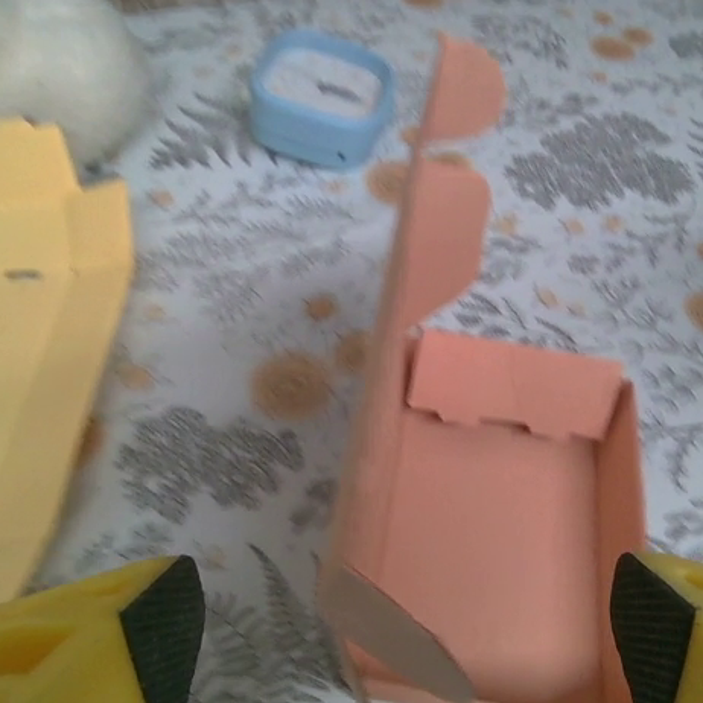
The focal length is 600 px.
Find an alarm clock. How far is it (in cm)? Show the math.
Position in the image: (320, 87)
Edge pixels: (251, 76), (388, 122)
Apparent size = sqrt((388 - 251)**2 + (122 - 76)**2) = 145 px
Real size ~ 9.1 cm
Distance from the camera = focal length * real size / apparent size = 600 * 9.1 / 145 = 37.7 cm
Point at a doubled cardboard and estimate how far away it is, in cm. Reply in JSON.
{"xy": [489, 510], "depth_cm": 27.7}
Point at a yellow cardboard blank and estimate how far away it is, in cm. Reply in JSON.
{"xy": [19, 259], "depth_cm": 31.8}
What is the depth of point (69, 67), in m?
0.310
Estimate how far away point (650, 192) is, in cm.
42.1
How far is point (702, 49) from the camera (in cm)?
54.6
